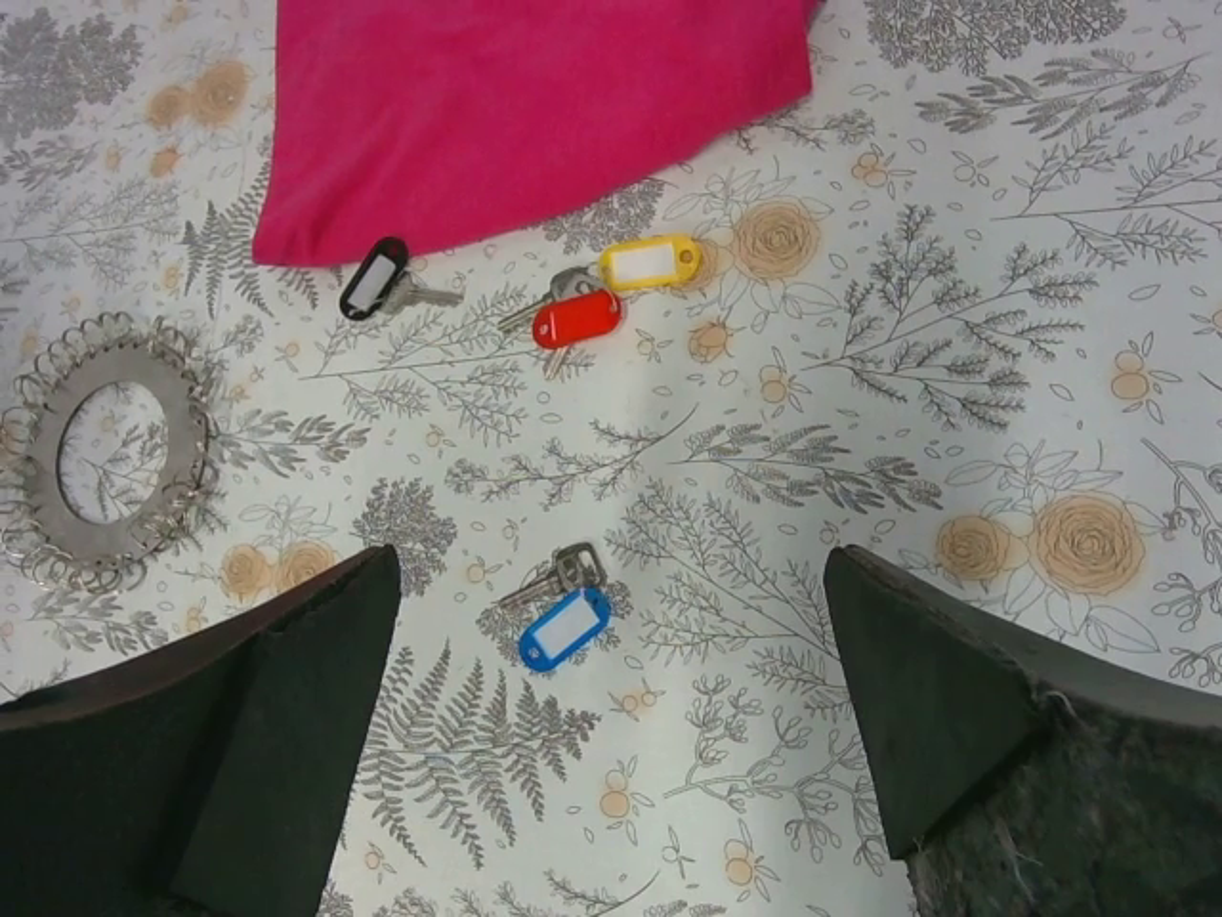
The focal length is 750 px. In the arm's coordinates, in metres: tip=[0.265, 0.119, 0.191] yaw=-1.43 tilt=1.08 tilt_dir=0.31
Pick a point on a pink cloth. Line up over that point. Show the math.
Pink cloth: at (537, 98)
Going straight down, the gripper lands at: (747, 584)
Offset right in the image ≈ -0.094 m
Offset up in the image ≈ 0.241 m
Image right, in the arm's axes = (cos(yaw), sin(yaw)) = (cos(-1.43), sin(-1.43)) = (0.140, -0.990)
Image up, in the arm's axes = (-sin(yaw), cos(yaw)) = (0.990, 0.140)
Move = offset right × image right + offset up × image up = -0.094 × (0.140, -0.990) + 0.241 × (0.990, 0.140) = (0.225, 0.127) m
New position = tip + move = (0.265, 0.119) + (0.225, 0.127) = (0.490, 0.246) m
Distance to move = √(0.225² + 0.127²) = 0.258 m
Lined up before the move (within 0.02 m)? 0.258 ≥ 0.02, so no
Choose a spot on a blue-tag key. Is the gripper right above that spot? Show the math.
Blue-tag key: at (568, 627)
Going straight down, the gripper lands at: (747, 584)
Offset right in the image ≈ -0.081 m
Offset up in the image ≈ -0.019 m
Image right, in the arm's axes = (cos(yaw), sin(yaw)) = (cos(-1.43), sin(-1.43)) = (0.140, -0.990)
Image up, in the arm's axes = (-sin(yaw), cos(yaw)) = (0.990, 0.140)
Move = offset right × image right + offset up × image up = -0.081 × (0.140, -0.990) + (-0.019) × (0.990, 0.140) = (-0.030, 0.078) m
New position = tip + move = (0.265, 0.119) + (-0.030, 0.078) = (0.235, 0.197) m
Distance to move = √((-0.030)² + 0.078²) = 0.084 m
Lined up (within 0.02 m)? 0.084 ≥ 0.02, so no
